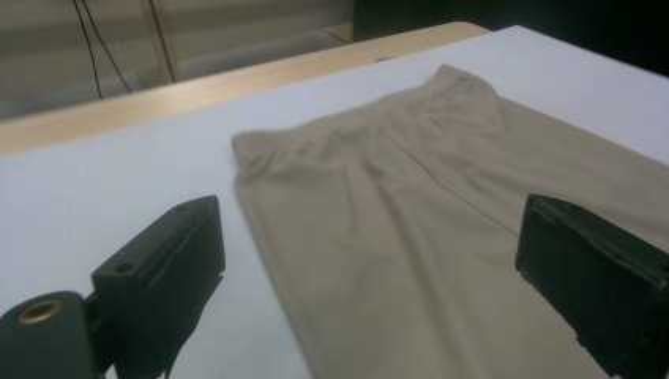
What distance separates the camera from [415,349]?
0.17 metres

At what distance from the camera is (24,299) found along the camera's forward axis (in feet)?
0.59

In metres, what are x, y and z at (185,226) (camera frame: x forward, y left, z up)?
(0.077, 0.034, -0.008)

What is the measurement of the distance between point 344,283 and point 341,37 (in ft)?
6.96

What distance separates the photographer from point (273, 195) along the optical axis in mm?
245

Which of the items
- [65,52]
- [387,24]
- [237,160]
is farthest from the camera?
[387,24]

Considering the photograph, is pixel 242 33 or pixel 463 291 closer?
pixel 463 291

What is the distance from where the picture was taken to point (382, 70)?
400 millimetres

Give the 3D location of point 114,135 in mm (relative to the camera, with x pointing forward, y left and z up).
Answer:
(283, 184, 46)

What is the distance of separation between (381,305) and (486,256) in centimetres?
7.8

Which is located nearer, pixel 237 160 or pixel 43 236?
pixel 43 236

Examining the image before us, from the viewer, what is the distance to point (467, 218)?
23.7 cm

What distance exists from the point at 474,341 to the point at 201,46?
1516 millimetres

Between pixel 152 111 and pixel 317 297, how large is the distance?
28.0cm

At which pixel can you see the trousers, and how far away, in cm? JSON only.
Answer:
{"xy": [409, 196], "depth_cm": 25.1}

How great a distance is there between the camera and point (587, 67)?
0.44m

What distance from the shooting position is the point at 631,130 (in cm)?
33.8

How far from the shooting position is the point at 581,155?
0.30m
